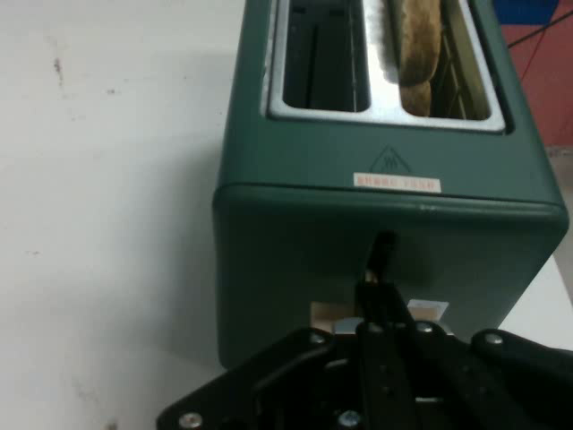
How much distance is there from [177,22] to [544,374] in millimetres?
492

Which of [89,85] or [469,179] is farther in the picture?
[89,85]

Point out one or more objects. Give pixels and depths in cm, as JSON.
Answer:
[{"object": "toaster", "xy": [295, 232], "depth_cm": 19.3}, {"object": "bread", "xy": [415, 45], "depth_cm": 23.0}, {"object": "tan lever", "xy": [429, 310], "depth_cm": 23.1}]

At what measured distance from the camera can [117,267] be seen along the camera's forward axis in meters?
0.355

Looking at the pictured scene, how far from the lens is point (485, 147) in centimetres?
20.2

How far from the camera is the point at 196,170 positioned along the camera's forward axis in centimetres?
41.2

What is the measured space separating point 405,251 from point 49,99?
36.6 cm

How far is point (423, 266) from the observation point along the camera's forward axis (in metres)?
0.206

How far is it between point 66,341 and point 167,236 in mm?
91

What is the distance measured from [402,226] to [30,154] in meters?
0.328

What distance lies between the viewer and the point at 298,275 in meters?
0.216

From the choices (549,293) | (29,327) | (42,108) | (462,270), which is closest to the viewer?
(462,270)

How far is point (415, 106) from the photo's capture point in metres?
0.237

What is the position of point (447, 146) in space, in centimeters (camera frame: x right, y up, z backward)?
(5.9, 2.5, -20.1)

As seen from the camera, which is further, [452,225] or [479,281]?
[479,281]

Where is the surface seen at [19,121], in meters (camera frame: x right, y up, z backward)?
(-0.212, 0.074, -0.434)

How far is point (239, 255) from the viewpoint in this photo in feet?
0.683

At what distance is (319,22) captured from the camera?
0.328m
